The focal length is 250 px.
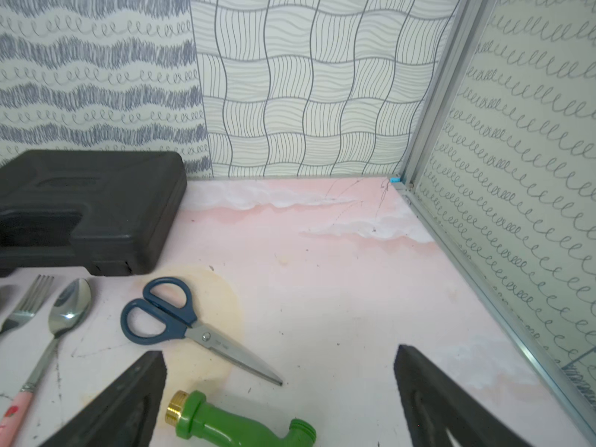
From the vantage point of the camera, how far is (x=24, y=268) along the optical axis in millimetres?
268

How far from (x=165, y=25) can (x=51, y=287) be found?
0.351 meters

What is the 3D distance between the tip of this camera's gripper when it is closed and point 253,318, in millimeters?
171

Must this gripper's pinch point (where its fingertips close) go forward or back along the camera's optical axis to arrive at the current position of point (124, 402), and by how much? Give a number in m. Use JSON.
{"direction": "back", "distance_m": 0.026}

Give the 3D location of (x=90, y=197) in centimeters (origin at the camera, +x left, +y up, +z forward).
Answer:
(24.5, 2.9, 27.3)

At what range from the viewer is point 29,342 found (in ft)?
0.701

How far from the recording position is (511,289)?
36.5cm

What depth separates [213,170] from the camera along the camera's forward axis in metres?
0.473

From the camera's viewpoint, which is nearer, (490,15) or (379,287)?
(379,287)

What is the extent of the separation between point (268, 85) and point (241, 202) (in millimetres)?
185

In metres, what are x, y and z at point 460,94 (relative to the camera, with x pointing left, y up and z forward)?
(-0.266, 0.199, 0.435)

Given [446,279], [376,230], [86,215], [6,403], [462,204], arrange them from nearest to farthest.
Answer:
[6,403], [86,215], [446,279], [376,230], [462,204]

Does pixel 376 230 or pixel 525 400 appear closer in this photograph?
pixel 525 400

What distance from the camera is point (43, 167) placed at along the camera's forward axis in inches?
12.16

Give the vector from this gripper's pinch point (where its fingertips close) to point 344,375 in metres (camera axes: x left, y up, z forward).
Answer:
(-0.047, -0.076, 0.133)

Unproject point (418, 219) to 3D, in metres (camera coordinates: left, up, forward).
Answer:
(-0.201, 0.007, 0.442)

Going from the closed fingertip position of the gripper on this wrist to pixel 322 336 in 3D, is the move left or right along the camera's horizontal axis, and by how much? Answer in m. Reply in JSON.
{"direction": "right", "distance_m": 0.031}

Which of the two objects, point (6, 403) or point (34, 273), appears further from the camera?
point (34, 273)

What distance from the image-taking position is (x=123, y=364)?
0.210 metres

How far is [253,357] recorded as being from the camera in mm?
227

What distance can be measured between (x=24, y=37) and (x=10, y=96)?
0.299ft

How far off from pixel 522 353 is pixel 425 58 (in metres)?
0.410

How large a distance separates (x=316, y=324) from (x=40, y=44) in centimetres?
51.0

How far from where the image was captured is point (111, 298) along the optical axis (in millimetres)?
254

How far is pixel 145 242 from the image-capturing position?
0.258 m

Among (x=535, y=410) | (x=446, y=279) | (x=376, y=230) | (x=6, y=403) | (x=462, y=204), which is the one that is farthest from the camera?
(x=462, y=204)

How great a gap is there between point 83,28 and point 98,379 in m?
0.418
